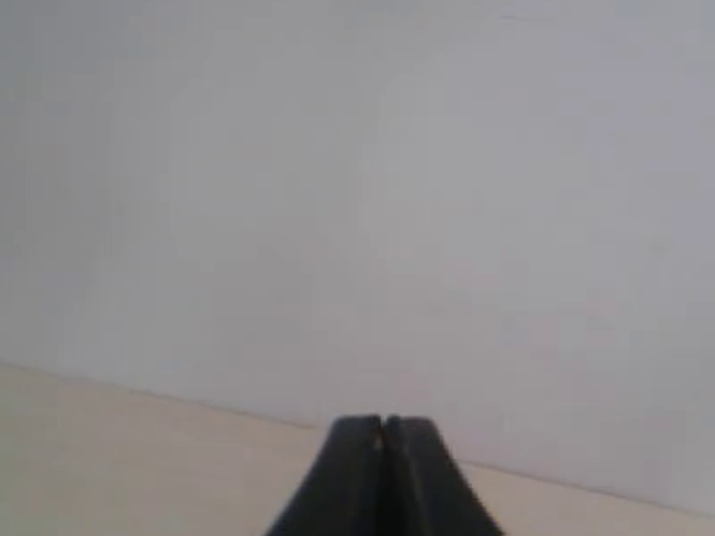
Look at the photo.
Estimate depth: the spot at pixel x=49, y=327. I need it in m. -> roughly 0.664m
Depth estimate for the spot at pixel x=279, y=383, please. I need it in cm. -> roughly 68.4cm
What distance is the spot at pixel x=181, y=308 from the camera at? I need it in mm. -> roughly 661mm
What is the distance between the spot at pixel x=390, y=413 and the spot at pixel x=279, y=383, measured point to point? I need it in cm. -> roughly 9.1cm
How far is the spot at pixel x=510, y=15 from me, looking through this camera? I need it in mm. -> roughly 587mm
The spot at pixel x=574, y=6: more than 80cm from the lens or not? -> no
